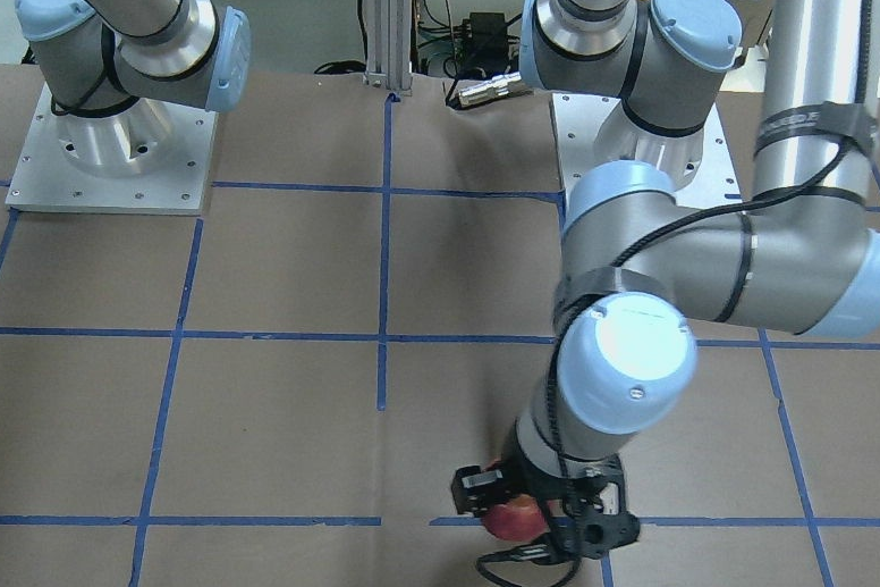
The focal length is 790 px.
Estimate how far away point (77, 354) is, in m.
0.94
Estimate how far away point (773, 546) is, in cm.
86.1
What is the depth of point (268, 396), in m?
0.93
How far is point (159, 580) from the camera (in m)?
0.81
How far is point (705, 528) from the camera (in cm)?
86.9
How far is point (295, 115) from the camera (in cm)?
116.0
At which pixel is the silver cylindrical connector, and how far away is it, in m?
(498, 86), 1.174 m
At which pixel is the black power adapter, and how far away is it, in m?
(483, 36), 2.219 m
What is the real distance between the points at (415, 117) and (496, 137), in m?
0.12
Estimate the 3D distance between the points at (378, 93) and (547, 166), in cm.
27.6
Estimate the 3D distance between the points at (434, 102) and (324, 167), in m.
0.20
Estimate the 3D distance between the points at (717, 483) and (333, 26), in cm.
194.5
